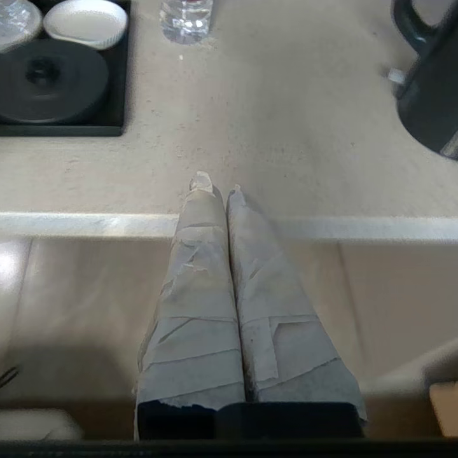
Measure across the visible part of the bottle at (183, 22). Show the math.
Real size ≈ 6.2 cm
Endpoints: (160, 22), (210, 22)
Size in the image = 210 - 160 = 50 px
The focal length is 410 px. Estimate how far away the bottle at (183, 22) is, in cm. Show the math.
Depth = focal length × real size / size in the image = 410 × 6.2 / 50 = 50.8 cm
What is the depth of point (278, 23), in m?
0.524
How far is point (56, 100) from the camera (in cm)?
41.1
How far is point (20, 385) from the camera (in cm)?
112.3
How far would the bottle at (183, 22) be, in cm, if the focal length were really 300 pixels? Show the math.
Depth = focal length × real size / size in the image = 300 × 6.2 / 50 = 37.2 cm
